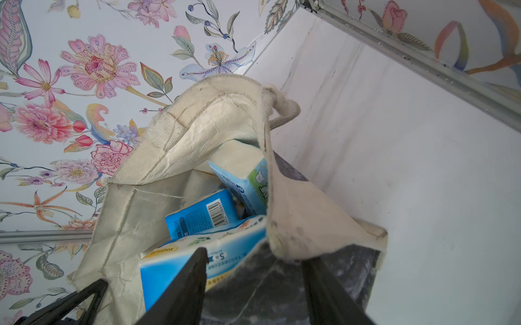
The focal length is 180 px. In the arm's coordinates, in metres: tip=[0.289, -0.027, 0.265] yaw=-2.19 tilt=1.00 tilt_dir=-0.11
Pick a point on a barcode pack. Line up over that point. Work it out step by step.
Barcode pack: pixel (197, 216)
Spot straight below the gripper: (354, 239)
Gap right in the picture ≈ -0.154 m
Gap up in the picture ≈ 0.028 m
Picture right, in the arm's axes = (cos(yaw), sin(yaw)) = (cos(-2.19), sin(-2.19)) = (-0.580, -0.814)
Picture up, in the arm's axes = (-sin(yaw), cos(yaw)) = (0.814, -0.580)
Move = gap right × picture right + gap up × picture up = -0.154 × (-0.580, -0.814) + 0.028 × (0.814, -0.580) = (0.112, 0.109) m
Target = tip + move = (0.289, -0.027) + (0.112, 0.109) = (0.401, 0.082) m
Length of the move = √(0.112² + 0.109²) = 0.156 m
Already lined up (within 0.02 m)? 0.156 ≥ 0.02, so no
